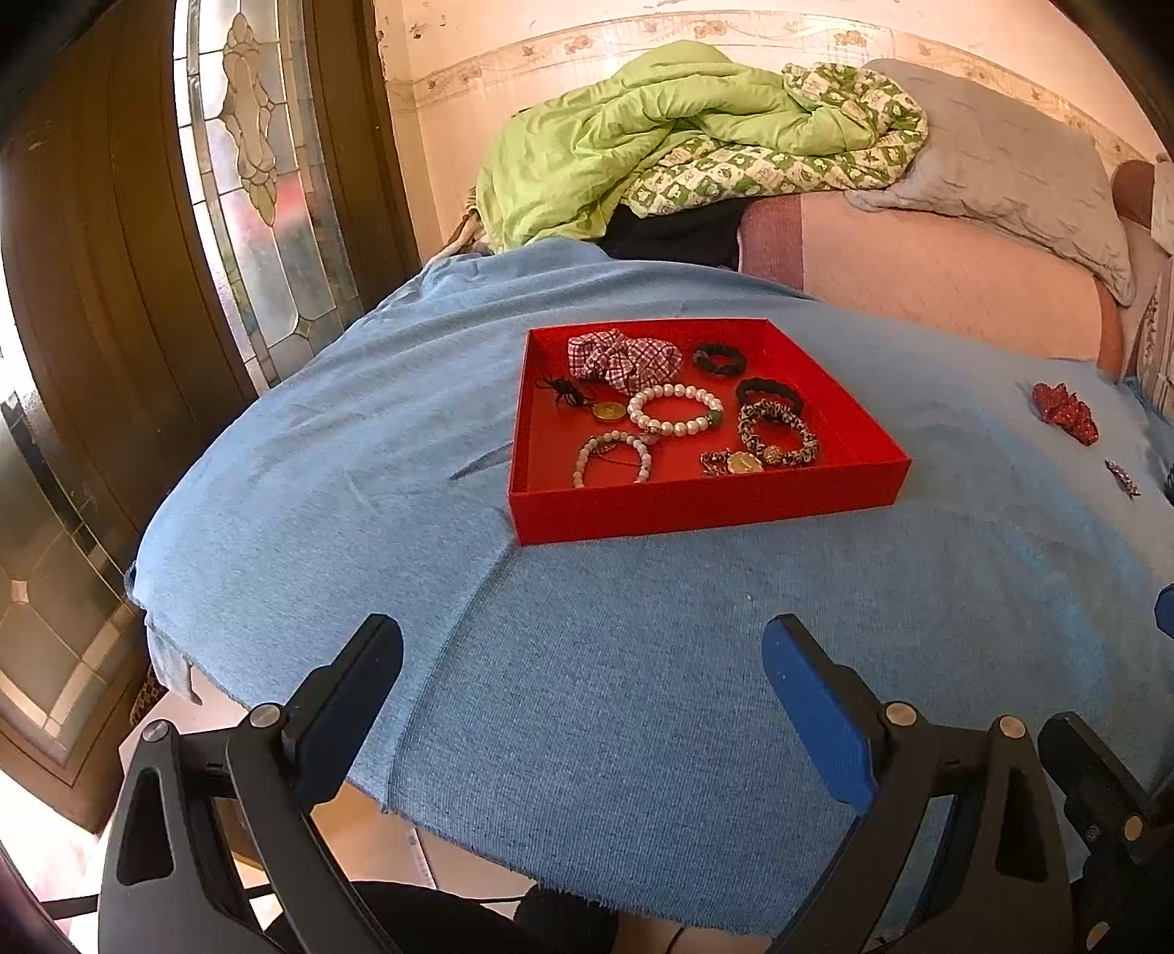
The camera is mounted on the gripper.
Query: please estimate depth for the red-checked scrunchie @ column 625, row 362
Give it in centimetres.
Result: 34.0 centimetres
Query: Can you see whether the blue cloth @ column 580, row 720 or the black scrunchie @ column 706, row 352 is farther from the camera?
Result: the black scrunchie
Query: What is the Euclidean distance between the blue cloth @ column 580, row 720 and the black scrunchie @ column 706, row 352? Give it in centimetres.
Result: 34.4 centimetres
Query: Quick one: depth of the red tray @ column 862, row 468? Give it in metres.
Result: 0.219 metres
